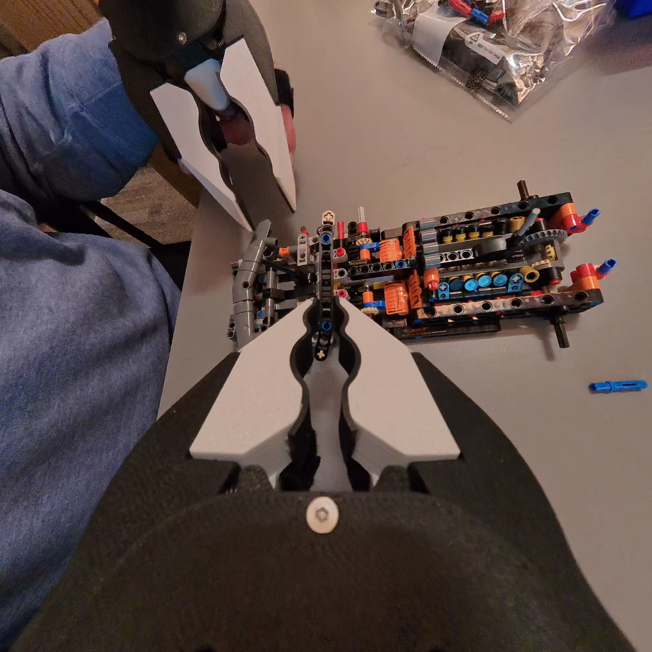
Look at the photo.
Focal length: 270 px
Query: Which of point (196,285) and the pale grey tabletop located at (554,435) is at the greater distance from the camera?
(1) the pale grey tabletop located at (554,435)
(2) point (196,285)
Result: 2
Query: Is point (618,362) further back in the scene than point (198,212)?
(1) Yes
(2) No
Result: 2
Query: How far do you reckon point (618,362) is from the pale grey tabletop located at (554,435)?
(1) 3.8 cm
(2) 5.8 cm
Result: 2
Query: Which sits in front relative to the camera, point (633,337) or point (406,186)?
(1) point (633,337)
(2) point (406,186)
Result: 1
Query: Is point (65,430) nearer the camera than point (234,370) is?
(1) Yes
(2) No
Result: 2
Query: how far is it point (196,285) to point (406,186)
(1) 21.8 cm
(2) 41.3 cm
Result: 1
